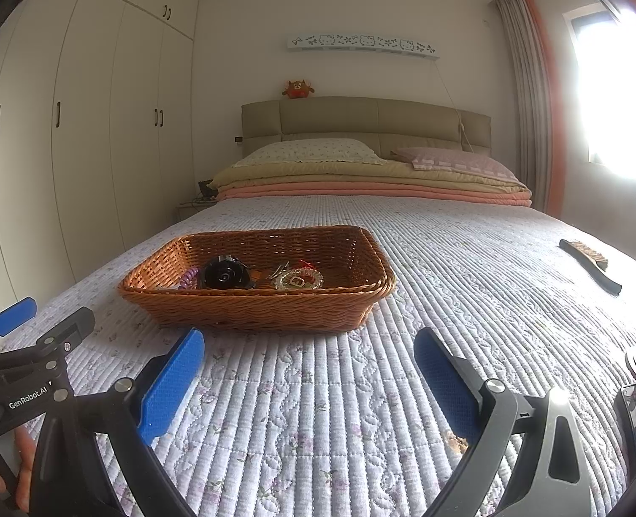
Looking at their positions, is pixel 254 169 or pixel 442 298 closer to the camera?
pixel 442 298

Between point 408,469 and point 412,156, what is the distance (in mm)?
1334

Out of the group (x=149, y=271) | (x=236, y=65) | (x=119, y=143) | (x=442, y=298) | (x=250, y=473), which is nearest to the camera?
(x=250, y=473)

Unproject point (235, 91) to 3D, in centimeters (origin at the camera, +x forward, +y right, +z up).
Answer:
(166.8, -63.7, 132.0)

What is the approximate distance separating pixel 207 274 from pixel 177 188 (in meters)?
1.813

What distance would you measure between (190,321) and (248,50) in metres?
2.191

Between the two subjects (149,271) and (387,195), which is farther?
(387,195)

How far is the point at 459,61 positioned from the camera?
4.692ft

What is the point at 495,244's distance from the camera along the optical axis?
1.652ft

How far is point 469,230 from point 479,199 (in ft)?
2.344

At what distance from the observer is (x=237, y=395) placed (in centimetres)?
17.8

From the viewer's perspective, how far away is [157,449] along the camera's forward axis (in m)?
0.118

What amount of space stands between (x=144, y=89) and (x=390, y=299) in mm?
1839

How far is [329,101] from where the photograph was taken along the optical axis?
156.9cm

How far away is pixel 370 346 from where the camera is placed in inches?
9.24

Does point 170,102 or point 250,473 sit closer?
point 250,473

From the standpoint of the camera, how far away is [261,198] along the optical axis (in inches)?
45.09

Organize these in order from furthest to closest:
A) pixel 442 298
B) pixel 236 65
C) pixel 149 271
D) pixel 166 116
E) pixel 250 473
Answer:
pixel 236 65 > pixel 166 116 > pixel 442 298 > pixel 149 271 > pixel 250 473

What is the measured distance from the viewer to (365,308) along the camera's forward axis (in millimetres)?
229

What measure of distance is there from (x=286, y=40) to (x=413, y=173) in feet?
4.953

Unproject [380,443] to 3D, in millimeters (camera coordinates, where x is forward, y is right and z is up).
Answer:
(137, 42, -122)

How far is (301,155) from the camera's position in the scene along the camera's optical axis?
118.9cm

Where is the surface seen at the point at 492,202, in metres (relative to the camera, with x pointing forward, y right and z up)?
(1.147, 0.936, 0.298)
